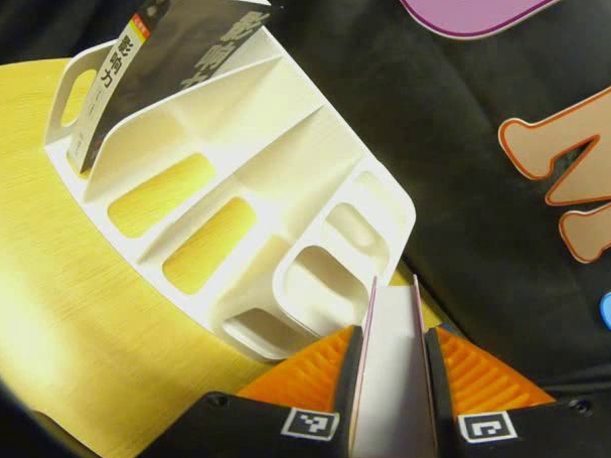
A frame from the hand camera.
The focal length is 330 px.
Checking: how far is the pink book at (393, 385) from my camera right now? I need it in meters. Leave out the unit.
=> 0.108
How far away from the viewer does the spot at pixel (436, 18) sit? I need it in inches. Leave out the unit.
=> 12.4
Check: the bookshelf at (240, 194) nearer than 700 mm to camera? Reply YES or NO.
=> YES
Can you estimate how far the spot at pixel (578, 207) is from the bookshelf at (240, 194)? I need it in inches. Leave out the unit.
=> 19.5
